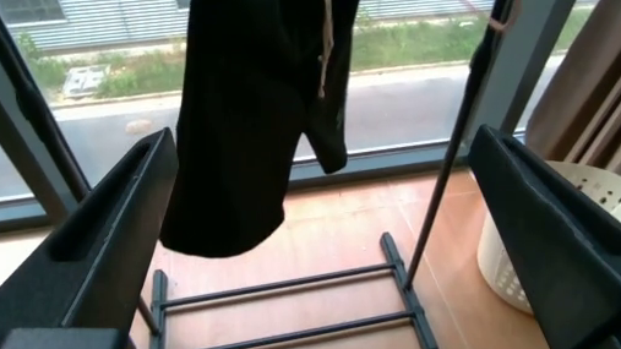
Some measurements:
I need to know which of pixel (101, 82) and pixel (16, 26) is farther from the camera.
Pixel (101, 82) is the farther one.
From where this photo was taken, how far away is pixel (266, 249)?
Approximately 4.8 ft.
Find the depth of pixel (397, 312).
Close to 4.2 ft.
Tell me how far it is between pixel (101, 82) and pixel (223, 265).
I'd say 2.4 ft.
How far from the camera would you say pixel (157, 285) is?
Maybe 4.3 ft.
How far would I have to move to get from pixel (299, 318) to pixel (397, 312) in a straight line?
Around 1.0 ft.
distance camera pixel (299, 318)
Depth: 4.2 ft.
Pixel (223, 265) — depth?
About 4.6 ft.
